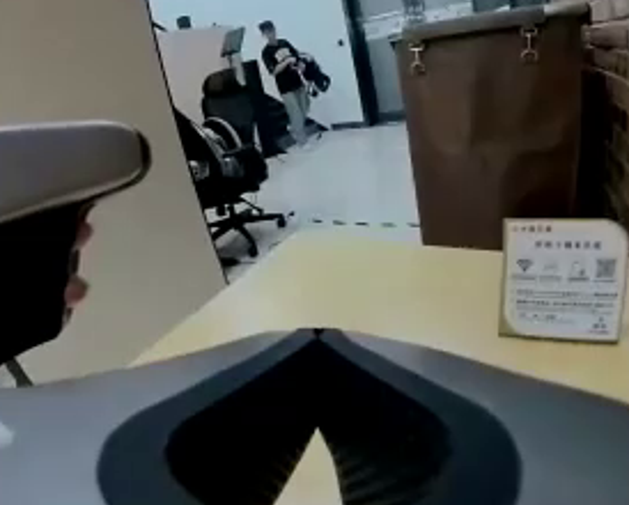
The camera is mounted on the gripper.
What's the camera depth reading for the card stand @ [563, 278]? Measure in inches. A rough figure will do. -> 11
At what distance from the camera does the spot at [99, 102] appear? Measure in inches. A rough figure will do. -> 39
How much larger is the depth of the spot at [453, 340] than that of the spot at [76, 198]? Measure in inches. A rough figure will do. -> 9
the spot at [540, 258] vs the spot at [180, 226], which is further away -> spot at [180, 226]
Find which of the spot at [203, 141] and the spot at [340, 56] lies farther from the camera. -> spot at [340, 56]
